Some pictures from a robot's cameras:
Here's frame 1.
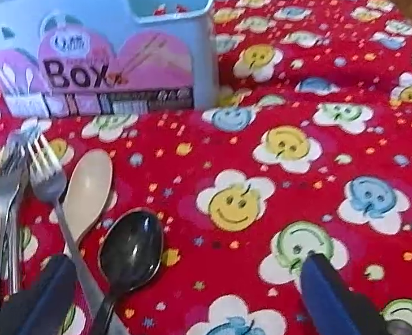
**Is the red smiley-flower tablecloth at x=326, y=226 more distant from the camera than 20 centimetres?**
No.

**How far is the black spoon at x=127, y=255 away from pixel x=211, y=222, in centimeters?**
Roughly 4.5 centimetres.

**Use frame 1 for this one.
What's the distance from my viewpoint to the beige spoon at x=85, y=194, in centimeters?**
Roughly 19.1 centimetres.

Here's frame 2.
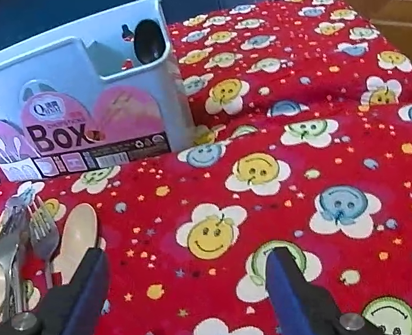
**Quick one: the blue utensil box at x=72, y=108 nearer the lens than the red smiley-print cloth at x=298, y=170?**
No.

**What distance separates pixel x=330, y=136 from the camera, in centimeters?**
Roughly 21.8 centimetres.

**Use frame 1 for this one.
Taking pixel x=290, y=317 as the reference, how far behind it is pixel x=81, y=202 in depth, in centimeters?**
Roughly 5.7 centimetres.

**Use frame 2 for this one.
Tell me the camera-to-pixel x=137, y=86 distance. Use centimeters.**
Roughly 23.2 centimetres.

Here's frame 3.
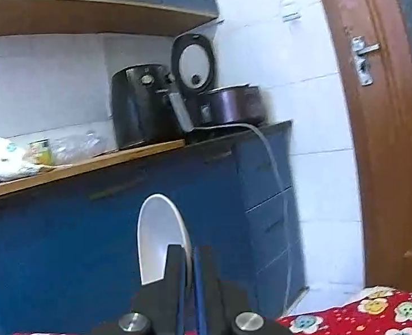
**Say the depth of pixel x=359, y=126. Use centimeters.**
Roughly 120.5 centimetres.

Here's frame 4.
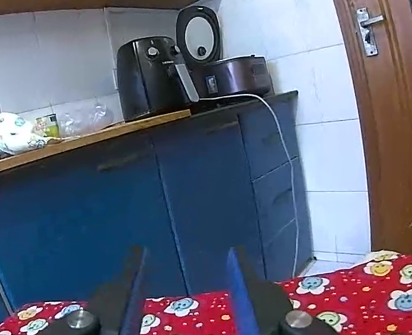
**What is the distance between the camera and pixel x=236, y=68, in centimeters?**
Roughly 128.9 centimetres.

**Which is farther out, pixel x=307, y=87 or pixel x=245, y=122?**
Pixel x=307, y=87.

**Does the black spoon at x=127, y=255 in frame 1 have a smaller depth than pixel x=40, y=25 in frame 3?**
Yes.

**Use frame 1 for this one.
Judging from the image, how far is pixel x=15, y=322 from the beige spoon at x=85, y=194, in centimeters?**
Roughly 12.7 centimetres.

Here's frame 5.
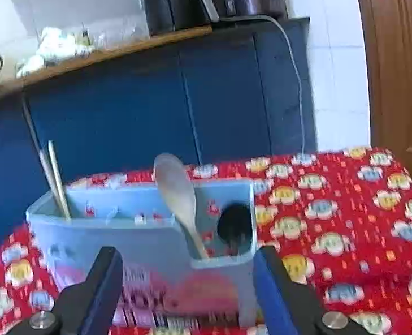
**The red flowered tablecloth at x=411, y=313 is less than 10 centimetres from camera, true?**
No.

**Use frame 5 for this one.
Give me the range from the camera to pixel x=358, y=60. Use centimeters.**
Roughly 134.7 centimetres.

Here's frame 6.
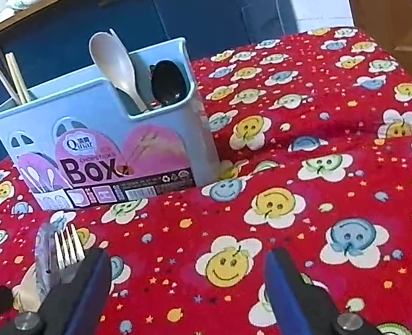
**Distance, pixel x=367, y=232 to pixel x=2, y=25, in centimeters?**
Roughly 78.6 centimetres.

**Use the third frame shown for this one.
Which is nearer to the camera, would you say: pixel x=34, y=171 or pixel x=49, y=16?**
Pixel x=34, y=171.

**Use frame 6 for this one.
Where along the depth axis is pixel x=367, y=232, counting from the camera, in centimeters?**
Roughly 17.9 centimetres.

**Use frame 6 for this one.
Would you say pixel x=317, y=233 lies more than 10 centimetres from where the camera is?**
Yes.

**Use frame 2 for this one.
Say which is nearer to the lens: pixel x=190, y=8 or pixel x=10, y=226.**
Pixel x=10, y=226.

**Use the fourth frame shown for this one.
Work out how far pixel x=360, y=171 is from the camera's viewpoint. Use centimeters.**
Roughly 131.2 centimetres.

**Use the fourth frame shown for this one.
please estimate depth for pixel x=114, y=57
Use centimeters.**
Roughly 135.8 centimetres.

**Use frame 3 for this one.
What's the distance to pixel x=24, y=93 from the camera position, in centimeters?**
Roughly 109.7 centimetres.

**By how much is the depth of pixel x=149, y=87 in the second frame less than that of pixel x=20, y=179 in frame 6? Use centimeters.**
16.9 centimetres.

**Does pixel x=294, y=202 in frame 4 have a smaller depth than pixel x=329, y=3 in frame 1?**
No.

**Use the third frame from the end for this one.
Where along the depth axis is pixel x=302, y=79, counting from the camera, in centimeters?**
Roughly 136.4 centimetres.

